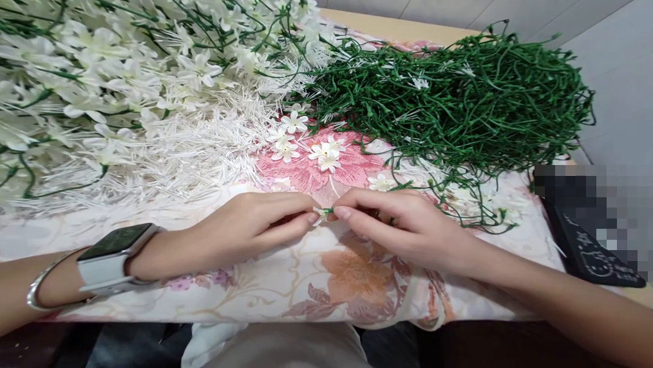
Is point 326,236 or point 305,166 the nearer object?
point 326,236

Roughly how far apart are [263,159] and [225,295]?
0.550 feet

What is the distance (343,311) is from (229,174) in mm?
196

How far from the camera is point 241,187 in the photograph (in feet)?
0.652

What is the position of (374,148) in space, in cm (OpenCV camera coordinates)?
(5.8, -5.9, 25.9)

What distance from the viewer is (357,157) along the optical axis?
24.7 cm

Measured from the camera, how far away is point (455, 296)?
213 millimetres

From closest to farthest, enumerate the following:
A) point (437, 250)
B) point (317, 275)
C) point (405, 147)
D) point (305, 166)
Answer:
point (437, 250) → point (317, 275) → point (305, 166) → point (405, 147)

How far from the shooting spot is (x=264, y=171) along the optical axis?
0.210 meters

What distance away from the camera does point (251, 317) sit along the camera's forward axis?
16.4 centimetres

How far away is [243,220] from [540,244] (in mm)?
327

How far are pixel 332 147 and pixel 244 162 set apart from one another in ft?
0.334

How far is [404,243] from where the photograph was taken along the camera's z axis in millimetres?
143

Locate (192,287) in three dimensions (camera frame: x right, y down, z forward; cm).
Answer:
(-11.2, 11.4, 15.8)

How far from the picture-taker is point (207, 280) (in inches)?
6.40

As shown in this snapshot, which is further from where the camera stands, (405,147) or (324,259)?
(405,147)

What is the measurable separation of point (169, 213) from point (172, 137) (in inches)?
3.68

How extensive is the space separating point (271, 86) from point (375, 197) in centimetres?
18.0

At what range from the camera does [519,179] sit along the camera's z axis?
297mm

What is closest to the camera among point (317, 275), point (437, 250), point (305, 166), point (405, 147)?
point (437, 250)

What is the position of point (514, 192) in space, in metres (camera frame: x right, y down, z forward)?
(0.224, 0.013, 0.282)

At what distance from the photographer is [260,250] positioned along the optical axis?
0.139 metres

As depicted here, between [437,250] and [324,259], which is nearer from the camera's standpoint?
[437,250]
